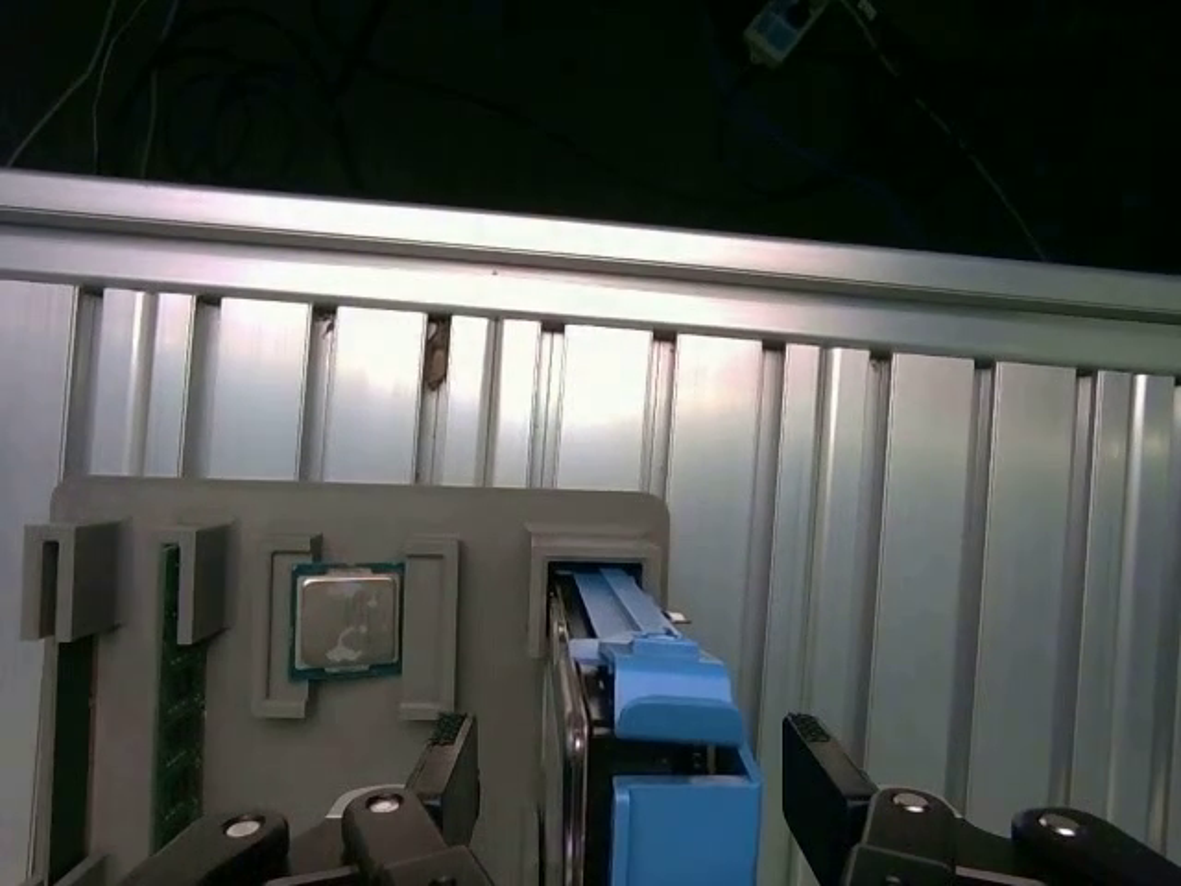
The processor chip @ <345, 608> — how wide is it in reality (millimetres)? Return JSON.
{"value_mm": 33}
